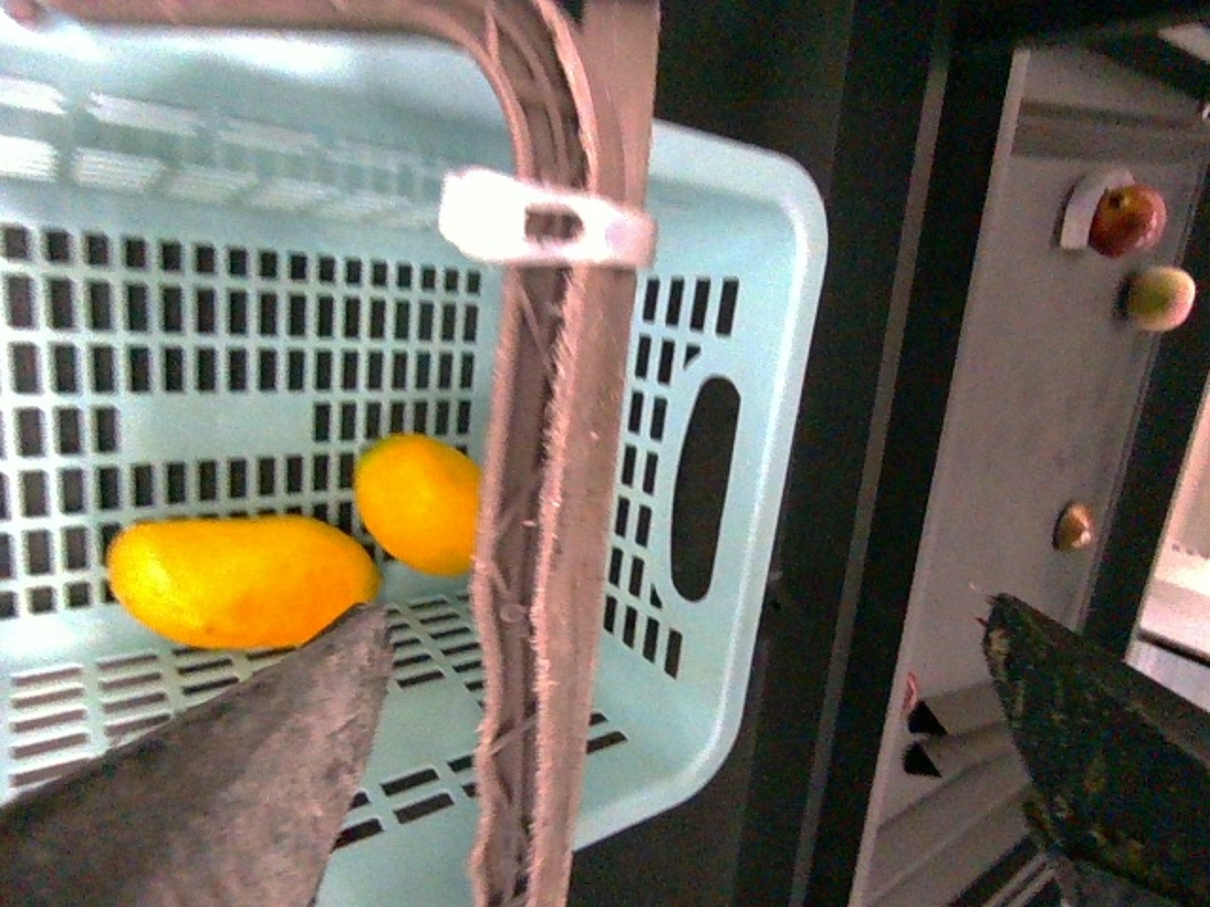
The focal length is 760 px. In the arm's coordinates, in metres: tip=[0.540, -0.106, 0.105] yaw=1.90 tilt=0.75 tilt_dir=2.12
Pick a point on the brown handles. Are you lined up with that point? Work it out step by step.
Brown handles: at (560, 492)
Where the gripper would land, going straight down: (569, 540)
Offset right in the image ≈ -0.002 m
Offset up in the image ≈ 0.008 m
Image right, in the arm's axes = (cos(yaw), sin(yaw)) = (cos(1.90), sin(1.90)) = (-0.323, 0.946)
Image up, in the arm's axes = (-sin(yaw), cos(yaw)) = (-0.946, -0.323)
Move = offset right * image right + offset up * image up = -0.002 * (-0.323, 0.946) + 0.008 * (-0.946, -0.323) = (-0.007, -0.004) m
Goal = tip + move = (0.540, -0.106) + (-0.007, -0.004) = (0.533, -0.110) m
Length of the move = sqrt((-0.007)^2 + (-0.004)^2) = 0.008 m
Lined up (within 0.02 m)? 0.008 < 0.02, so yes
